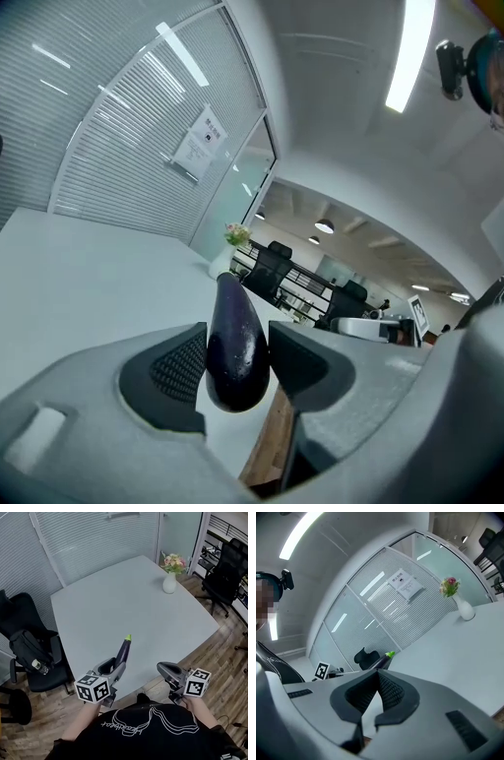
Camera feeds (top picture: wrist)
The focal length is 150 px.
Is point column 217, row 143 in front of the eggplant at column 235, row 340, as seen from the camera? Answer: no
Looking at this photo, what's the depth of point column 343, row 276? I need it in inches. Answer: The z-distance from the camera to point column 343, row 276 is 180.8 inches.
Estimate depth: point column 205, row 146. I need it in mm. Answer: The camera is separated from point column 205, row 146 by 950 millimeters.
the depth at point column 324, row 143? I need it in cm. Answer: The camera sees point column 324, row 143 at a depth of 214.5 centimeters.
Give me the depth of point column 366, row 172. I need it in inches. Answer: From the lens, point column 366, row 172 is about 75.9 inches away.
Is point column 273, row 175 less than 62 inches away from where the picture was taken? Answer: no
